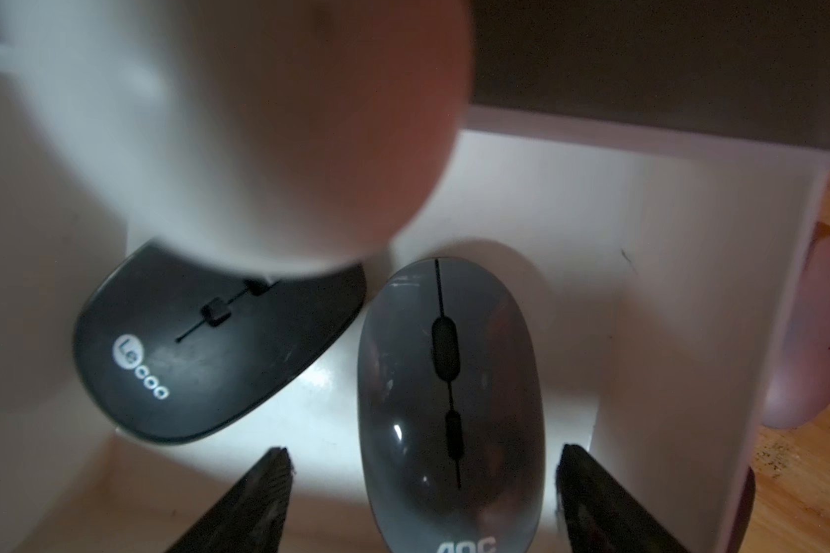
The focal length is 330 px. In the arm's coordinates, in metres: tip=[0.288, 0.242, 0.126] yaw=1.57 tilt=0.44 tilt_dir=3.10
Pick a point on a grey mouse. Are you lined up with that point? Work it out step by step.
Grey mouse: at (450, 397)
Spot straight below the gripper: (429, 463)
Offset right in the image ~ 0.006 m
Offset up in the image ~ 0.017 m
Image right, in the arm's axes = (cos(yaw), sin(yaw)) = (cos(1.57), sin(1.57)) = (0.001, 1.000)
Image up, in the arm's axes = (-sin(yaw), cos(yaw)) = (-1.000, 0.001)
Move = offset right * image right + offset up * image up = 0.006 * (0.001, 1.000) + 0.017 * (-1.000, 0.001) = (-0.017, 0.006) m
Target = tip + move = (0.288, 0.242) + (-0.017, 0.006) = (0.271, 0.248) m
Length of the move = sqrt((-0.017)**2 + 0.006**2) = 0.018 m
Lined up (within 0.02 m)? 0.018 < 0.02, so yes
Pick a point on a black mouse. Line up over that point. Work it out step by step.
Black mouse: at (180, 356)
Spot straight below the gripper: (429, 463)
Offset right in the image ~ -0.073 m
Offset up in the image ~ 0.028 m
Image right, in the arm's axes = (cos(yaw), sin(yaw)) = (cos(1.57), sin(1.57)) = (0.001, 1.000)
Image up, in the arm's axes = (-sin(yaw), cos(yaw)) = (-1.000, 0.001)
Move = offset right * image right + offset up * image up = -0.073 * (0.001, 1.000) + 0.028 * (-1.000, 0.001) = (-0.028, -0.073) m
Target = tip + move = (0.288, 0.242) + (-0.028, -0.073) = (0.260, 0.169) m
Length of the move = sqrt((-0.028)**2 + (-0.073)**2) = 0.078 m
Already lined up (within 0.02 m)? 0.078 >= 0.02, so no
